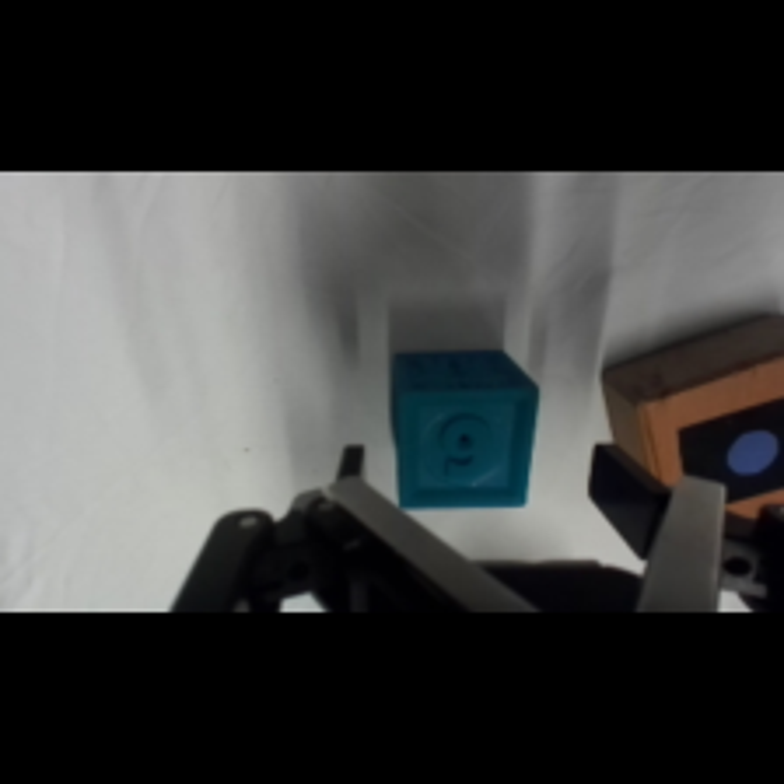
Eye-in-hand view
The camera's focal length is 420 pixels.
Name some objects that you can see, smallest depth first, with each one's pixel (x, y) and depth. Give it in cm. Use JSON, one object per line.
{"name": "teal cube block", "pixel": [463, 425], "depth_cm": 17.2}
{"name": "orange wooden box", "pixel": [656, 397], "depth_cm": 18.2}

